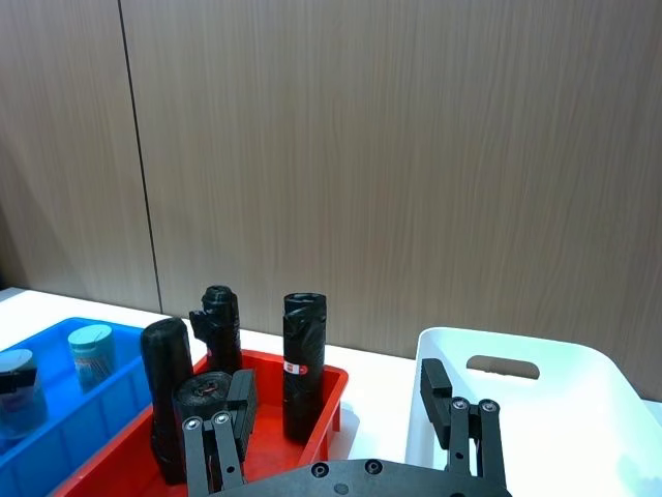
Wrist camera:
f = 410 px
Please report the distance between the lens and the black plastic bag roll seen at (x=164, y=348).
35.5 centimeters

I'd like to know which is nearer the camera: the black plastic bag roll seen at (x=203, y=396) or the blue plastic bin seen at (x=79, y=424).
the black plastic bag roll

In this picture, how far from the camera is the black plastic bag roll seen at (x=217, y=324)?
44.5 centimeters

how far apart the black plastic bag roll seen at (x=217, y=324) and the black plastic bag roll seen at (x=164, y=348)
9.2 centimeters

